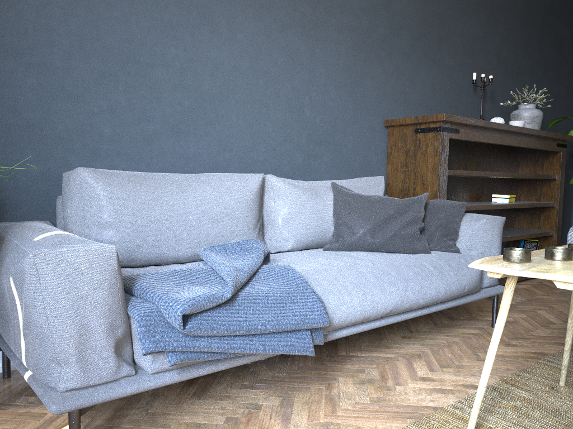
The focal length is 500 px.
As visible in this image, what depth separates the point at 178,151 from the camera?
236 cm

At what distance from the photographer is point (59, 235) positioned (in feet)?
4.51

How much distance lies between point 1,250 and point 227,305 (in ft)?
2.42

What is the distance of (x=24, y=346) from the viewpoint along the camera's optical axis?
1337 mm

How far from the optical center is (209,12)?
2.41 m

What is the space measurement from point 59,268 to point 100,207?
25.0 inches

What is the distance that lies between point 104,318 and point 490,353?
1067 mm

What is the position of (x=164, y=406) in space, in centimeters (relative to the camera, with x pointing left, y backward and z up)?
(41, -165, -62)

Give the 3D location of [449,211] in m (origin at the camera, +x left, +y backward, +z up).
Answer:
(-0.83, -2.54, 0.05)

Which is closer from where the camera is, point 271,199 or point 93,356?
point 93,356

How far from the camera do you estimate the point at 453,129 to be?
3063 millimetres

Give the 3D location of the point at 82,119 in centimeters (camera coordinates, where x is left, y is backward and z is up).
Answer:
(85, -207, 43)

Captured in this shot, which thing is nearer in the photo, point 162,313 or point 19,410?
point 162,313

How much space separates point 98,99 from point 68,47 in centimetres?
22

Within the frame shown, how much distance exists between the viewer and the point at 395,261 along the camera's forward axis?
7.19ft

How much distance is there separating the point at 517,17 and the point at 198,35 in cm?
324

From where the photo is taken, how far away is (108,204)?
180cm

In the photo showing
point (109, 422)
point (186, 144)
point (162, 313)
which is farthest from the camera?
point (186, 144)

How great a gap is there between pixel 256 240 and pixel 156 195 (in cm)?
42

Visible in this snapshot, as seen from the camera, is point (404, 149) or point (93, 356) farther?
point (404, 149)

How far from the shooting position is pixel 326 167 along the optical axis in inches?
118

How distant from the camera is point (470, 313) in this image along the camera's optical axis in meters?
2.90

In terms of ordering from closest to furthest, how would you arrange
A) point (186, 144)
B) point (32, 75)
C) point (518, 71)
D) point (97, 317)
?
point (97, 317) < point (32, 75) < point (186, 144) < point (518, 71)
